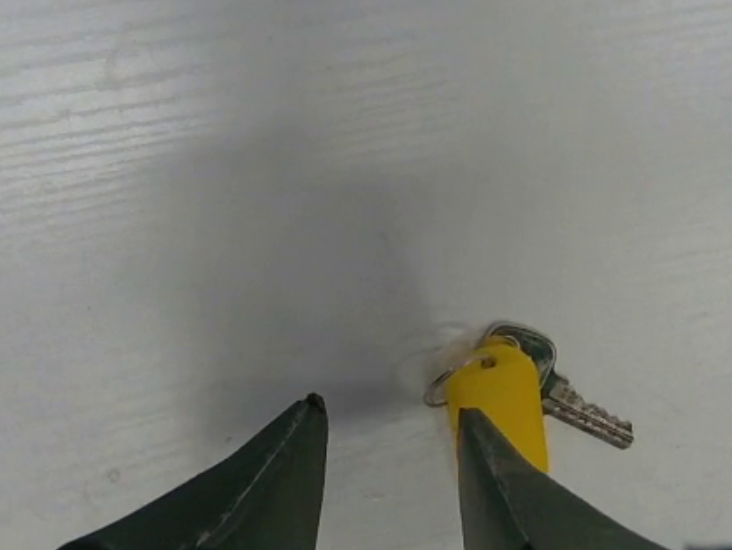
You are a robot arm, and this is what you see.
- Which is closer to where the photo was taken from, the surface at (55, 238) or the surface at (729, 376)?
- The surface at (55, 238) is closest.
- The surface at (688, 320) or the surface at (165, 129), farther from camera?
- The surface at (688, 320), by depth.
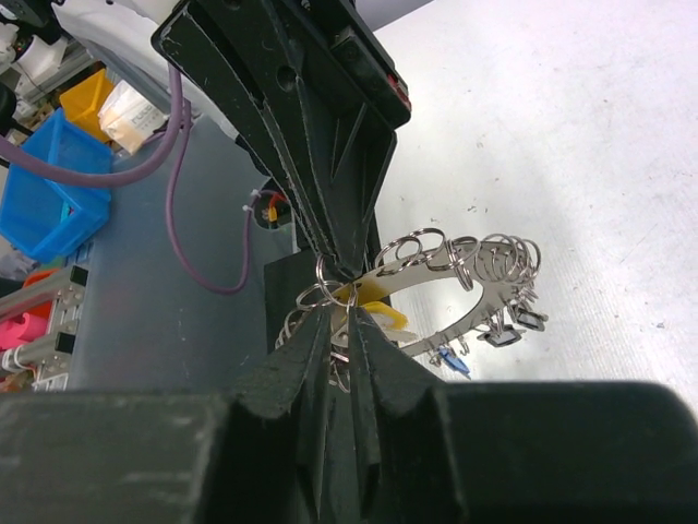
- Which is closer to where the photo was taken from, the surface at (398, 92) or the surface at (606, 373)?
- The surface at (398, 92) is closest.
- The surface at (620, 425) or the surface at (672, 59), farther from camera?
- The surface at (672, 59), by depth.
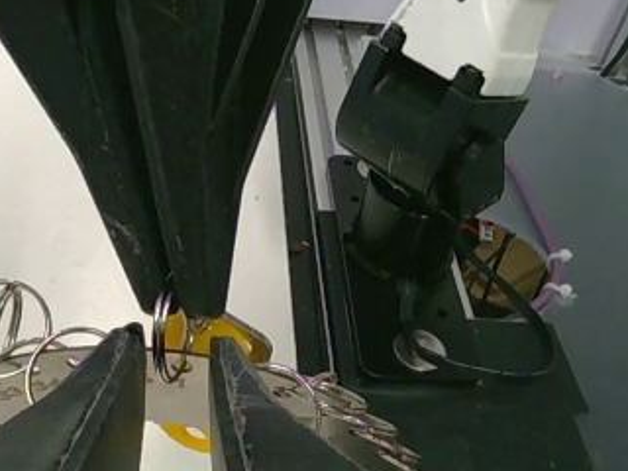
- Which is closer to where the photo was taken from, the surface at (564, 93) or the surface at (505, 456)?
- The surface at (505, 456) is closest.
- The surface at (350, 193) or the surface at (16, 34), farther from camera?
- The surface at (350, 193), by depth.
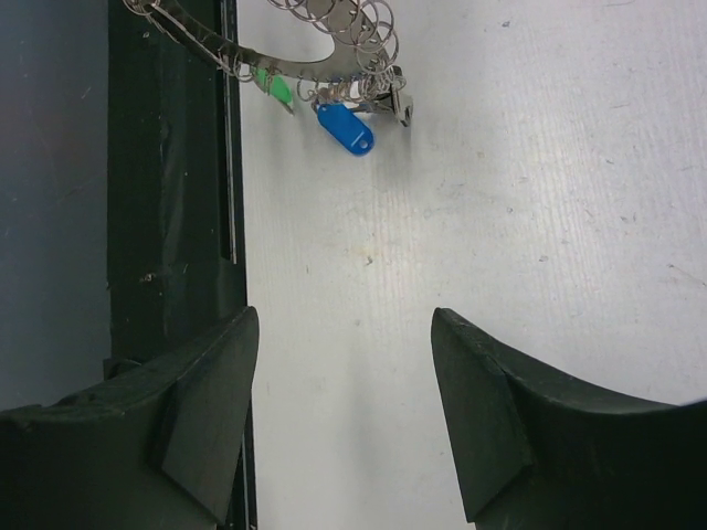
- Which is closer to where the photo was taken from, the surface at (445, 248) or the surface at (261, 147)?
- The surface at (445, 248) is closest.
- The surface at (267, 195) or the surface at (537, 191), farther from camera?
- The surface at (267, 195), by depth.
